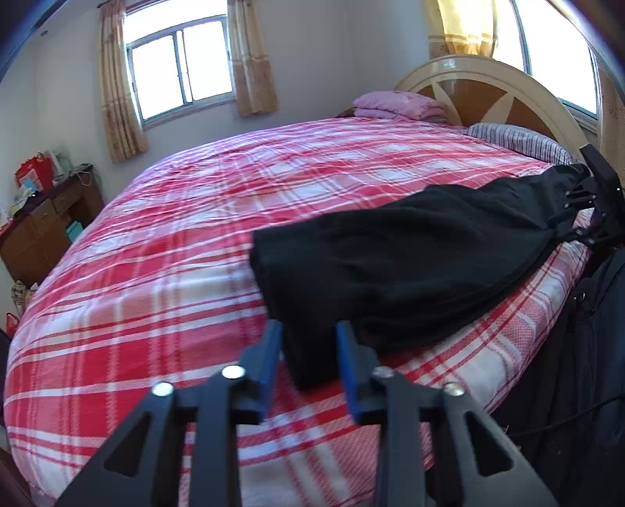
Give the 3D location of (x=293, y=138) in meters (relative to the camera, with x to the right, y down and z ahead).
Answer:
(-0.041, -0.483, 0.807)

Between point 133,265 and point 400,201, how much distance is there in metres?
0.301

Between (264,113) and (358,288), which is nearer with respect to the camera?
(358,288)

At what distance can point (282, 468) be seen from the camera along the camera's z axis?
0.284 feet

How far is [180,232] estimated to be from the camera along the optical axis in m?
0.273

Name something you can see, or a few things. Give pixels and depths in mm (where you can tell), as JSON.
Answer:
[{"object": "striped pillow", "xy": [520, 142]}, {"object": "wooden desk", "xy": [47, 218]}, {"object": "rounded headboard", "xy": [488, 90]}, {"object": "pink folded blanket", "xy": [399, 103], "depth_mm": 1124}]

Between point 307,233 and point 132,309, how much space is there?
0.162 metres

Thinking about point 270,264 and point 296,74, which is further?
point 296,74

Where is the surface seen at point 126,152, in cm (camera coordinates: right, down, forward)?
(-159.1, -101.8, 150.9)

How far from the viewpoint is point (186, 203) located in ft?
1.200

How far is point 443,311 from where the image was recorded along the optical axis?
137 millimetres

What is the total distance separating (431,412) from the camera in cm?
6.1

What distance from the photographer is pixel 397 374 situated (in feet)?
0.241

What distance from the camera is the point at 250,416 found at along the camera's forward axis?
0.212ft

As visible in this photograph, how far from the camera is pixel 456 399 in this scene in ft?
0.187

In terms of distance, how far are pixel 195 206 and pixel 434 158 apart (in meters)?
0.525

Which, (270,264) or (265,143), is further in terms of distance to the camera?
(265,143)

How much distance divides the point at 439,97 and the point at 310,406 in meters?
1.901
